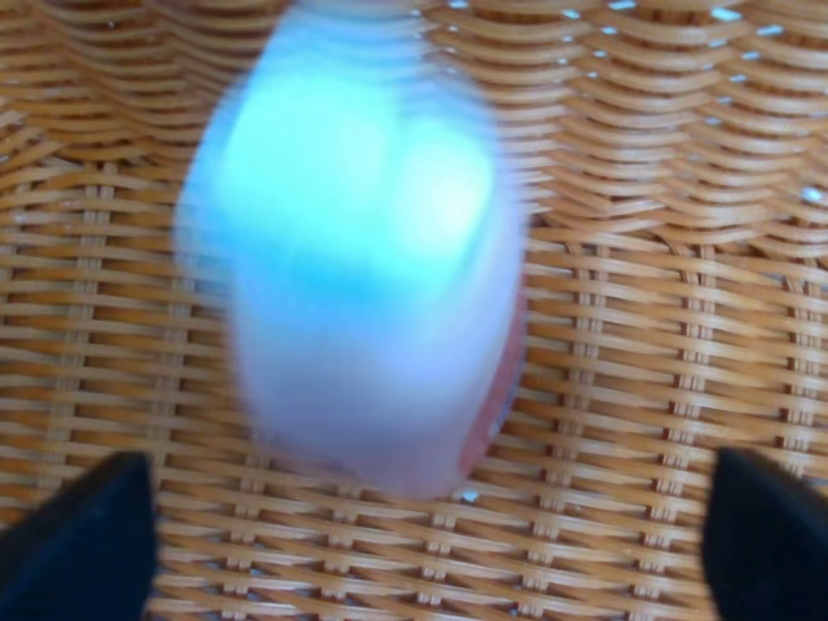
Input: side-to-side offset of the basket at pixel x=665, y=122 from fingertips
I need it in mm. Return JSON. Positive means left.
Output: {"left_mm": -41}
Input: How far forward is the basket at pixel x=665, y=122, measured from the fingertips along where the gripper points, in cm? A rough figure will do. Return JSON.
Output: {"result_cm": 4}
